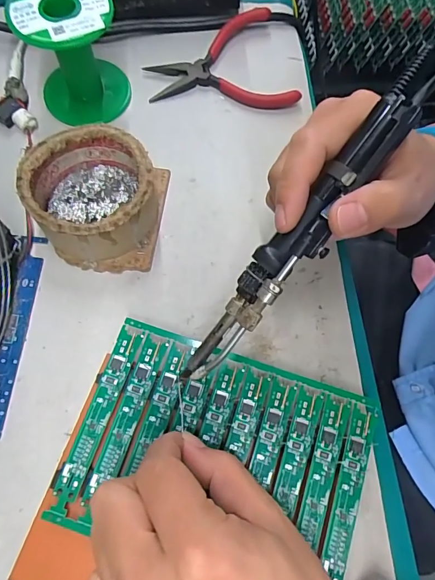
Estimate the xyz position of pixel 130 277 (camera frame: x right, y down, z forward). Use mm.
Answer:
(-61, -8, 284)

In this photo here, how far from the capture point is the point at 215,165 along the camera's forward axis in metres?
0.32

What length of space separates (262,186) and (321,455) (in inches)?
7.73

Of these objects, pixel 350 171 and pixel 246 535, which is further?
pixel 350 171

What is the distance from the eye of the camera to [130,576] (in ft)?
0.48

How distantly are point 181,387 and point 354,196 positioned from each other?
145mm

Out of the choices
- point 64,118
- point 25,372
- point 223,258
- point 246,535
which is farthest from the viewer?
point 64,118

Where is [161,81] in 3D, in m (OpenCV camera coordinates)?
(-0.048, -0.179, 0.349)

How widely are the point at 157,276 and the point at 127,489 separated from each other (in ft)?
0.49

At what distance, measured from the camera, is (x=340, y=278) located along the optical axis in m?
0.28

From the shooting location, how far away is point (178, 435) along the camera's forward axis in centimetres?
20.9

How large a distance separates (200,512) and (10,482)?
0.14 metres

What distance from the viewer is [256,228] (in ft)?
0.99

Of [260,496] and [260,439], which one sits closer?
[260,496]

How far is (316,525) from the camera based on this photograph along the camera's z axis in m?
0.22

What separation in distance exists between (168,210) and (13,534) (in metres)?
0.23

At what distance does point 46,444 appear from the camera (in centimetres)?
24.2

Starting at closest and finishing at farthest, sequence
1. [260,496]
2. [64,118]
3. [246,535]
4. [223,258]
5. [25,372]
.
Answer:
1. [246,535]
2. [260,496]
3. [25,372]
4. [223,258]
5. [64,118]

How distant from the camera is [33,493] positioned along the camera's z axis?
0.761ft

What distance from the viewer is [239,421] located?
0.24m

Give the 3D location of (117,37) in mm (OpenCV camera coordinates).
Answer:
(-87, -220, 356)

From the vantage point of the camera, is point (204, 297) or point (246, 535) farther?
point (204, 297)

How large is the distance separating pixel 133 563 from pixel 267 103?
327 millimetres
